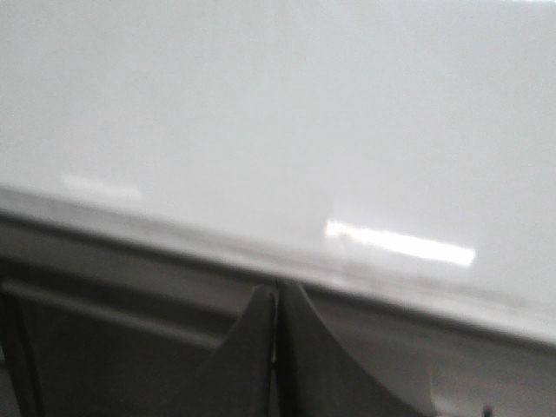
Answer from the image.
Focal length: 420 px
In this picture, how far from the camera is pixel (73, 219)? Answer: 31.8 cm
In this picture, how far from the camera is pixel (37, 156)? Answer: 33.1 cm
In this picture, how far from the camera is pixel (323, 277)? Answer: 27.9 cm
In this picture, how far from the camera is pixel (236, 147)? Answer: 30.4 cm
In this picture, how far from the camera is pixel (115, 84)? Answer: 32.6 cm
